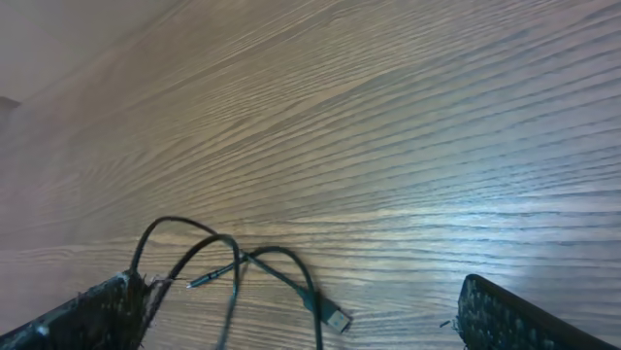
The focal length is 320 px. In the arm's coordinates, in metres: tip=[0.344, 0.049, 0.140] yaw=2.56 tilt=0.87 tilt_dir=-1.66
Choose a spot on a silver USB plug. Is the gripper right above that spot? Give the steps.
Silver USB plug: pixel (336, 318)
Going straight down, the gripper lands at: (413, 280)
Error right in the picture ~ -0.059 m
Error up in the picture ~ -0.028 m
Picture right, in the arm's axes = (cos(yaw), sin(yaw)) = (cos(2.56), sin(2.56)) = (-0.836, 0.549)
Picture up, in the arm's axes = (-sin(yaw), cos(yaw)) = (-0.549, -0.836)
Move = error right * picture right + error up * picture up = -0.059 * (-0.836, 0.549) + (-0.028) * (-0.549, -0.836) = (0.065, -0.009) m
Goal = tip + move = (0.344, 0.049) + (0.065, -0.009) = (0.409, 0.040) m
Distance to move = sqrt(0.065**2 + (-0.009)**2) = 0.066 m
Lined up (within 0.02 m)? 0.066 >= 0.02, so no
